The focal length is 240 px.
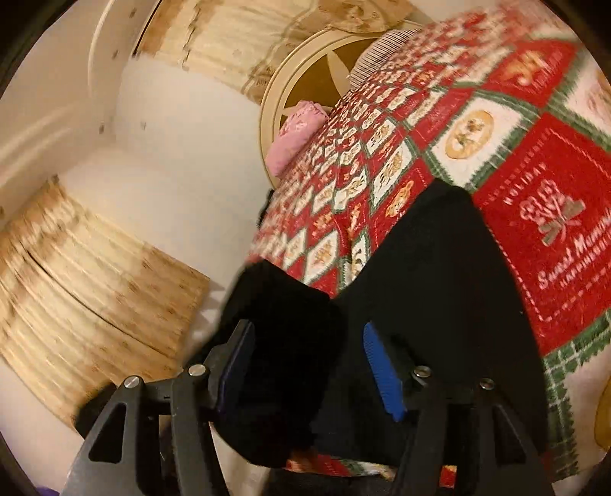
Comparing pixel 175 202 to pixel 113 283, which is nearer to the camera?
pixel 113 283

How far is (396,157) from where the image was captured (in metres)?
0.252

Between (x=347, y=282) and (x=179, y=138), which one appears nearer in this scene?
(x=347, y=282)

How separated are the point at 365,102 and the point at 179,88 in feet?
6.160

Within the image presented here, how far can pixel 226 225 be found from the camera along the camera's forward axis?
218.6cm

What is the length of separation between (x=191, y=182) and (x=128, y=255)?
1152 millimetres

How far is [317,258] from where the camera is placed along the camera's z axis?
370 mm

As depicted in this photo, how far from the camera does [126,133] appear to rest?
174.4 centimetres

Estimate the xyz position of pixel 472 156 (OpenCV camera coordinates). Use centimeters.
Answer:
(11.1, -7.1, 11.8)

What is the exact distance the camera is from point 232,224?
7.328 ft

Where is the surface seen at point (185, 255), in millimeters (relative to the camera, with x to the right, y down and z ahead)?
(-1017, -56, 1757)

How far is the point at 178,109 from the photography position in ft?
5.290

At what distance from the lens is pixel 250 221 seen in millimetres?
2402

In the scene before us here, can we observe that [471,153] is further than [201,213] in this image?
No

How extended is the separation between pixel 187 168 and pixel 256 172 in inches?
31.05

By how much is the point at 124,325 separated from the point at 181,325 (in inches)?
16.52

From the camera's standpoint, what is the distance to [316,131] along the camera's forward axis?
1300 millimetres

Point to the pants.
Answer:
(432, 275)
